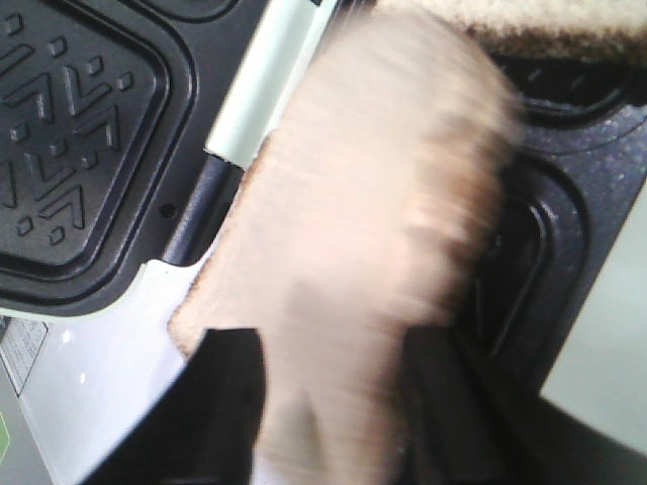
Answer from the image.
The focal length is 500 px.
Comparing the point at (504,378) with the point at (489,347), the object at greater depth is the point at (489,347).
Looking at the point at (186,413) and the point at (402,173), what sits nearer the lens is the point at (186,413).
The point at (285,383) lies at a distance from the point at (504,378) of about 68 millimeters.
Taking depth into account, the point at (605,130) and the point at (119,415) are 324 millimeters apart.
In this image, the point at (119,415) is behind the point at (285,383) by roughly 191 millimeters.
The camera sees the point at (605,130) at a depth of 129 millimeters.
